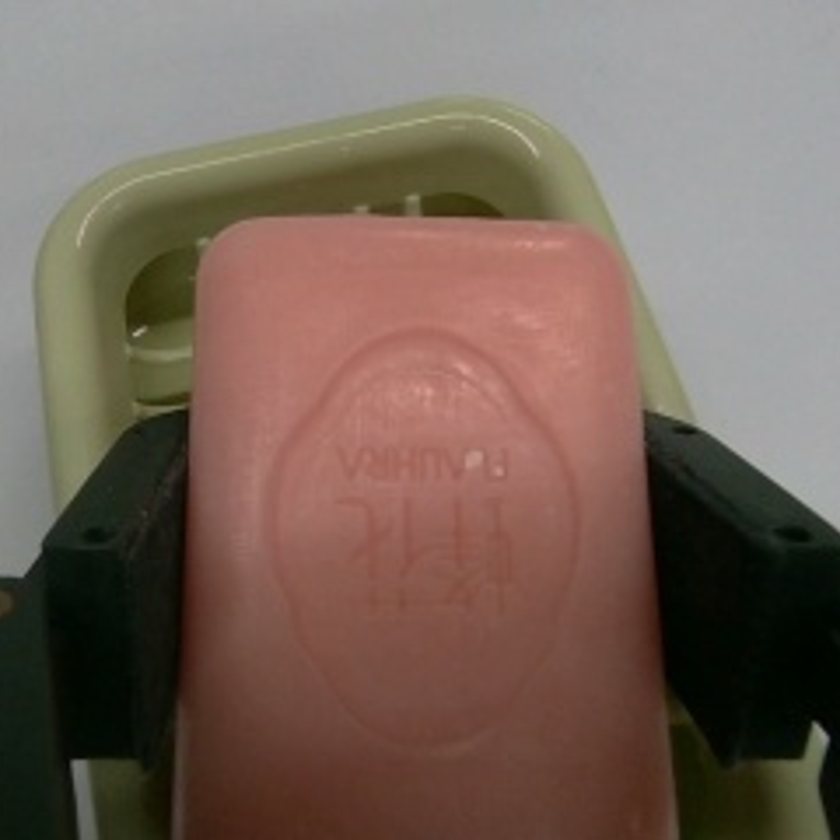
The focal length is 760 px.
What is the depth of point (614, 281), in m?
0.085
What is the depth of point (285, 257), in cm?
8.2
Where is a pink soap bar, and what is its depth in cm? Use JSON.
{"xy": [425, 694], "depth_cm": 6.9}
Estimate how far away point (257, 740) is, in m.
0.071
